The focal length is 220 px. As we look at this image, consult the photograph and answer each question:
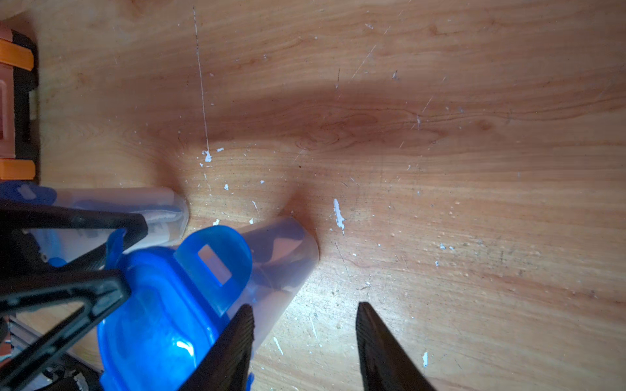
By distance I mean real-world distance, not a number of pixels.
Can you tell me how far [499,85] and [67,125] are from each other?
61.1 cm

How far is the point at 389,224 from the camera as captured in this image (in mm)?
199

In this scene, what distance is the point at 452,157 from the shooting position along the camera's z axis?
0.589 ft

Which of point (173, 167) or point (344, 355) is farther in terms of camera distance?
point (173, 167)

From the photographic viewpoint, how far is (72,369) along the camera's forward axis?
40.3 centimetres

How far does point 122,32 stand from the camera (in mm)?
323

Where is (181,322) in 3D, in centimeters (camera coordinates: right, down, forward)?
(-6.3, 6.2, 11.0)

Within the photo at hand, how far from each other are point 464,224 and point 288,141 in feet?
0.572

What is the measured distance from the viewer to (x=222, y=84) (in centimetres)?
26.1

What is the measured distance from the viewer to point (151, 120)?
30.9cm

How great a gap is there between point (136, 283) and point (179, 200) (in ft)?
0.587

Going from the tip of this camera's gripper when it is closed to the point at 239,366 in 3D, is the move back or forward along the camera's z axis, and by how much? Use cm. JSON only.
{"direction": "back", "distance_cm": 2.6}

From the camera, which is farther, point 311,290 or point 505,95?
point 311,290

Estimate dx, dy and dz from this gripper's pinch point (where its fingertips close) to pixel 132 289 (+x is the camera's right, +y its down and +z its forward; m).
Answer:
(-0.100, 0.002, 0.031)

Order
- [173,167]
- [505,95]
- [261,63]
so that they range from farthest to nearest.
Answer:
1. [173,167]
2. [261,63]
3. [505,95]

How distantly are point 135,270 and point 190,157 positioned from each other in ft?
0.616

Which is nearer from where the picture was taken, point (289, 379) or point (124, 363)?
point (124, 363)

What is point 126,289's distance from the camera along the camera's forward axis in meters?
0.126

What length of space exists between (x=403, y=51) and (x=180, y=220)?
298mm

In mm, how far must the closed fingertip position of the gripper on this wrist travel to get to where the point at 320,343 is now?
166

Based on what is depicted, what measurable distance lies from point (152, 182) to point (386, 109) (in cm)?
31.8

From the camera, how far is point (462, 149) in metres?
0.177

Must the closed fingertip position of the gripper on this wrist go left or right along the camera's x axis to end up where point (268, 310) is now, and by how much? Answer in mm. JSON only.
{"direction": "left", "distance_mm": 25}

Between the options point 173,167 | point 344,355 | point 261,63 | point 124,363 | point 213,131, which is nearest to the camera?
point 124,363

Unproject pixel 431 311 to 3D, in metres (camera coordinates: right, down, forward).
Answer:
(0.109, 0.097, 0.190)

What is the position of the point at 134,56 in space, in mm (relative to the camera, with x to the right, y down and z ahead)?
(-248, -181, 316)

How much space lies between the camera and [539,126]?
0.160m
